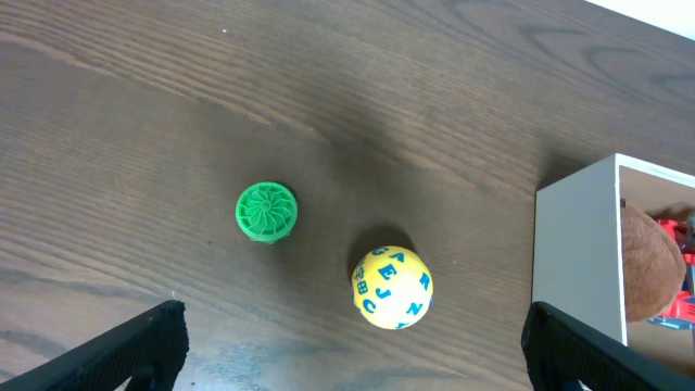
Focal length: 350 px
Give the along-axis distance from the fingertip plane to the ball located at (392, 277). I need it in metres. Return JSON.
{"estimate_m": 0.139}
how much do we shift the wrist sideways to center the fingers on the brown plush toy located at (653, 259)
I need it in metres. Return JSON. Use signs: + is right.
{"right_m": 0.249}
how much further forward from fingertips to the green round toy located at (266, 204)
I need it in metres. Return JSON.
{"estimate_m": 0.198}
Is the green round toy located at (266, 204) to the gripper's left or to its right? Return JSON.
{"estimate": "left"}
